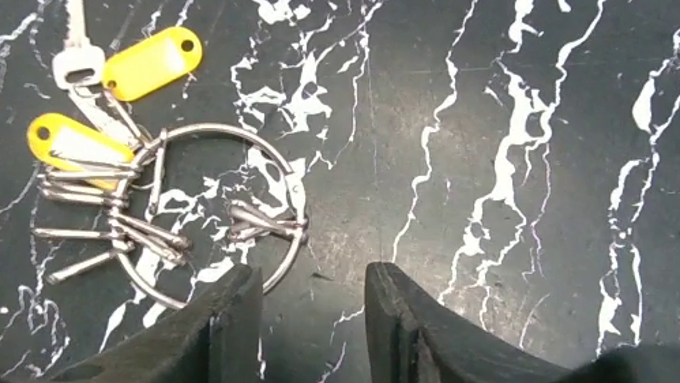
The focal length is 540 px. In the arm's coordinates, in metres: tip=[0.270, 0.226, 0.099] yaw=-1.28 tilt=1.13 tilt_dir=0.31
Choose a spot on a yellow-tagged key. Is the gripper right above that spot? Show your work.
Yellow-tagged key: pixel (165, 56)
Where the gripper would land: (310, 291)
Gap right in the image ≈ -0.068 m
Gap up in the image ≈ 0.108 m
Image right, in the arm's axes = (cos(yaw), sin(yaw)) = (cos(-1.28), sin(-1.28)) = (0.287, -0.958)
Image up, in the arm's axes = (-sin(yaw), cos(yaw)) = (0.958, 0.287)
Move = gap right × image right + gap up × image up = -0.068 × (0.287, -0.958) + 0.108 × (0.958, 0.287) = (0.084, 0.096) m
New position = tip + move = (0.270, 0.226) + (0.084, 0.096) = (0.354, 0.322) m
Distance to move = √(0.084² + 0.096²) = 0.128 m
Lined up (within 0.02 m)? 0.128 ≥ 0.02, so no
